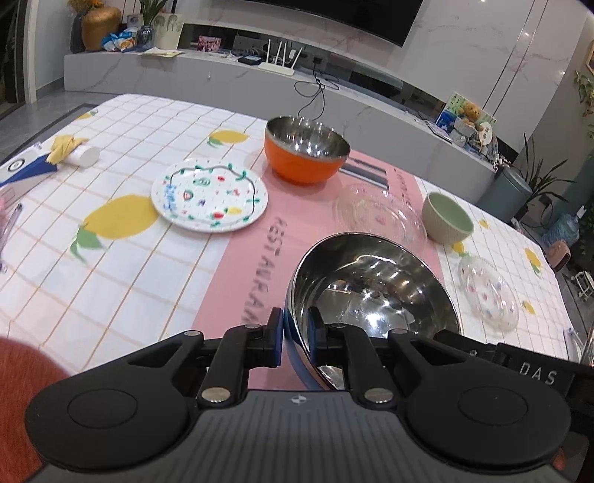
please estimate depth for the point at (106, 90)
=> 1334 millimeters
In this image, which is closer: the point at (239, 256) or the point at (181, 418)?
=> the point at (181, 418)
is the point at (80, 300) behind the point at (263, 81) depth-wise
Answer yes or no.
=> no
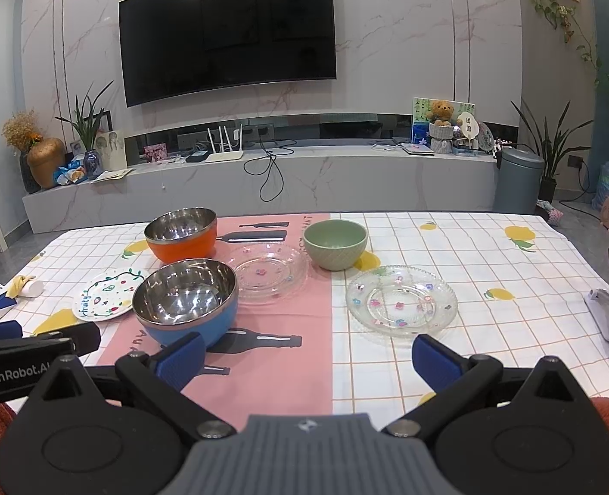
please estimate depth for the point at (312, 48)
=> 1447 millimeters
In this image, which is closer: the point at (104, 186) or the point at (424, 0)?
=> the point at (424, 0)
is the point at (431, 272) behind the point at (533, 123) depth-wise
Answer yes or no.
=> no
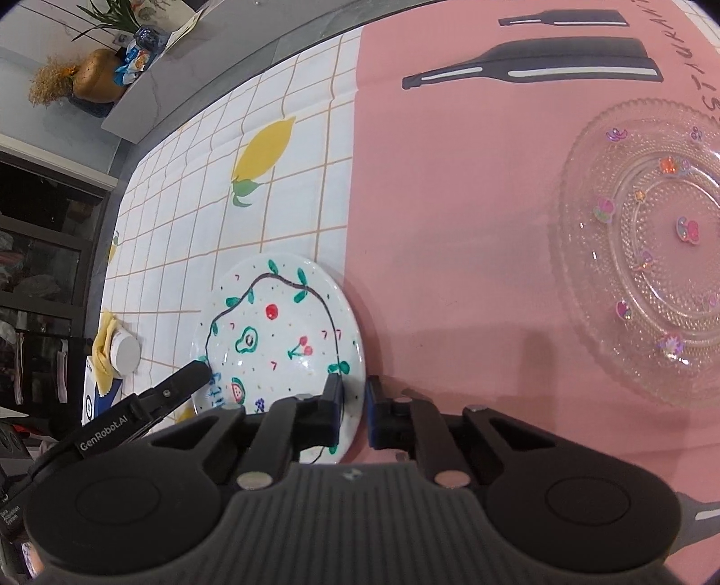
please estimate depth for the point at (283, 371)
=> 194 millimeters
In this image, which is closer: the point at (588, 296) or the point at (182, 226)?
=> the point at (588, 296)
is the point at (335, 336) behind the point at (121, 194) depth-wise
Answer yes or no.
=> no
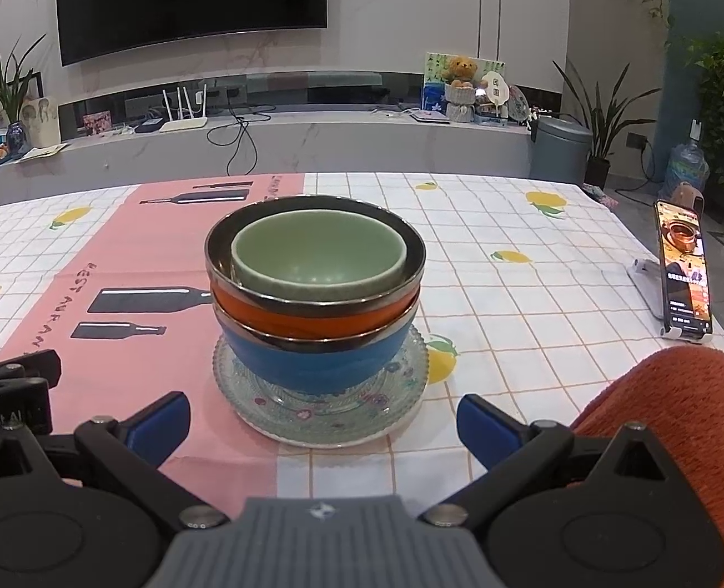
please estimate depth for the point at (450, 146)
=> 1660 millimeters
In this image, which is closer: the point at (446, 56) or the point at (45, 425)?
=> the point at (45, 425)
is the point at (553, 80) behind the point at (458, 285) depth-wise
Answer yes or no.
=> yes
